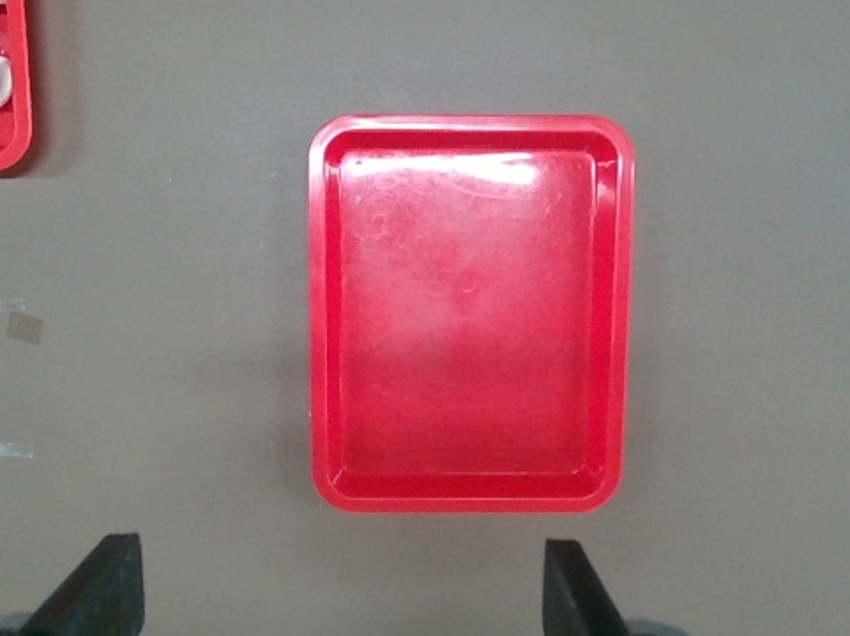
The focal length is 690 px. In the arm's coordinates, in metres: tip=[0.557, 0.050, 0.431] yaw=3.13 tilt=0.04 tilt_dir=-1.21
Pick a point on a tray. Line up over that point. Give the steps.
Tray: at (470, 262)
Where the gripper would land: (384, 333)
Offset right in the picture ~ 0.074 m
Offset up in the picture ~ 0.060 m
Picture right, in the arm's axes = (cos(yaw), sin(yaw)) = (cos(3.13), sin(3.13)) = (-1.000, 0.012)
Picture up, in the arm's axes = (-sin(yaw), cos(yaw)) = (-0.012, -1.000)
Move = offset right * picture right + offset up * picture up = 0.074 * (-1.000, 0.012) + 0.060 * (-0.012, -1.000) = (-0.075, -0.059) m
Goal = tip + move = (0.557, 0.050) + (-0.075, -0.059) = (0.482, -0.009) m
Length of the move = sqrt((-0.075)**2 + (-0.059)**2) = 0.095 m
Lined up before moving (within 0.02 m)? 0.095 >= 0.02, so no
